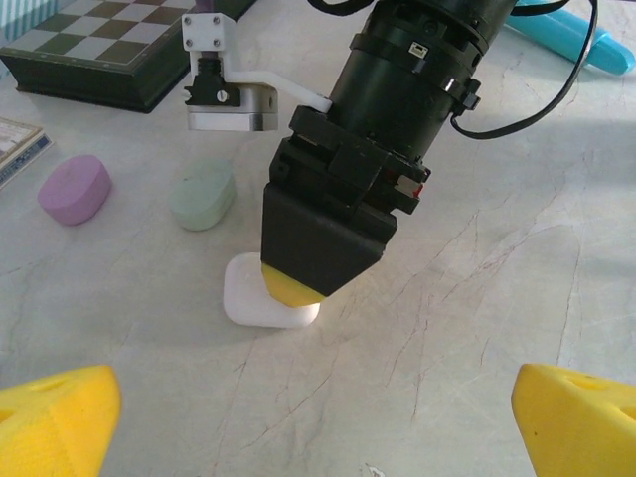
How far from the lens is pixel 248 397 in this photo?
0.218 meters

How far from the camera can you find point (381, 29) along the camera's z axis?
0.546 ft

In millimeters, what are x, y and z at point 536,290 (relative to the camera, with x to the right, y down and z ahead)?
(141, 32, 244)

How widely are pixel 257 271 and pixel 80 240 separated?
152mm

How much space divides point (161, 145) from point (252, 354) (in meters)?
0.225

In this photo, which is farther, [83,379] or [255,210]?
[255,210]

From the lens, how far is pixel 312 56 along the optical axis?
43.5cm

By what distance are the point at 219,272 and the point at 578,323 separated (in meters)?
0.228

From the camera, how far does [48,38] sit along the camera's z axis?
1.370ft

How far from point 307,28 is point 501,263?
375 mm

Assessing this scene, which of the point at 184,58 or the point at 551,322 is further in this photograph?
the point at 184,58

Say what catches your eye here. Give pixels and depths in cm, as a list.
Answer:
- pale green case [202,196]: 27.9 cm
- purple case [75,189]: 29.5 cm
- white case [248,303]: 23.3 cm
- teal stick [566,30]: 38.3 cm

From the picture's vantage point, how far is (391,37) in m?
0.163

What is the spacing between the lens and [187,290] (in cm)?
26.3

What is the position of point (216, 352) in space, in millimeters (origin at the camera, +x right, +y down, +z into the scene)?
(-58, 68, 236)

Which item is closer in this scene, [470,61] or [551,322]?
[470,61]

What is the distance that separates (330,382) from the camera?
220 mm

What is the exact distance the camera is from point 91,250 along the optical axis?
0.290 meters
